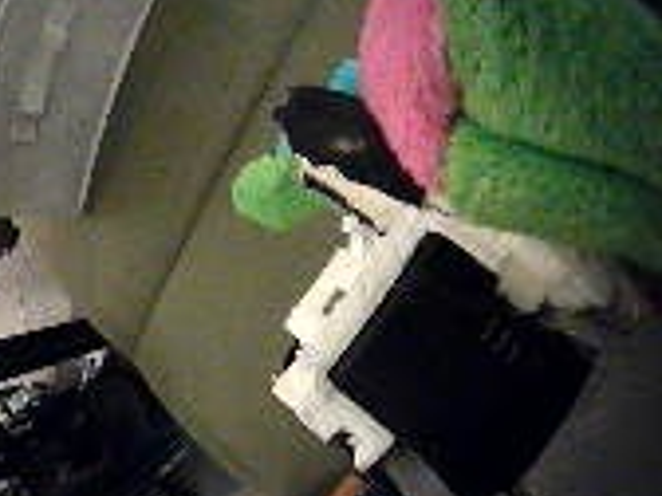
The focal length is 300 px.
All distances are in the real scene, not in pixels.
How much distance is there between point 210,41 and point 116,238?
25.0cm

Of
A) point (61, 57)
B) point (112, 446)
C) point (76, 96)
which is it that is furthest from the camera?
point (112, 446)

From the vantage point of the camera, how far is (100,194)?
0.296 m

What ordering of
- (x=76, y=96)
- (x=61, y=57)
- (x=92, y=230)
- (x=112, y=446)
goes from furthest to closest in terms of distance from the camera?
(x=112, y=446), (x=92, y=230), (x=76, y=96), (x=61, y=57)

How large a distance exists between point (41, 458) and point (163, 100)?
76.6 cm

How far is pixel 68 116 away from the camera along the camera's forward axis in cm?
22.7

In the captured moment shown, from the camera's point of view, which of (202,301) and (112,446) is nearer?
(202,301)

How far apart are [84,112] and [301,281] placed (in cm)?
30.6

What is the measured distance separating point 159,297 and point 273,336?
0.479ft

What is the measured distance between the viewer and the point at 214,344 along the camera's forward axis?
0.884ft

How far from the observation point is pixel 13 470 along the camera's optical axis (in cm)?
25.3

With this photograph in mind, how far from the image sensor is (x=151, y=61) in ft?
0.898

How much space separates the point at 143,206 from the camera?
0.927 feet

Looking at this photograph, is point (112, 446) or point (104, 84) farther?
point (112, 446)

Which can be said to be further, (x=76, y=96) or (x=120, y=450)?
(x=120, y=450)

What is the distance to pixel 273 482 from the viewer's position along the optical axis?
0.842 ft

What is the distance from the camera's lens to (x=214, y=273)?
10.59 inches

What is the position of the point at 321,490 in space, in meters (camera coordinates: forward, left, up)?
(0.245, -0.009, -0.240)

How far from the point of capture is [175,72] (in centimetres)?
26.9

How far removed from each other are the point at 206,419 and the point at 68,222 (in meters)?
0.340

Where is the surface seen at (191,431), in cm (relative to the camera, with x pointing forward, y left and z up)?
(28.7, 15.6, -22.3)

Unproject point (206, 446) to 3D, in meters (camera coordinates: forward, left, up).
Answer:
(0.281, 0.133, -0.238)

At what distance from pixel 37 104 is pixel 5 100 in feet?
0.114
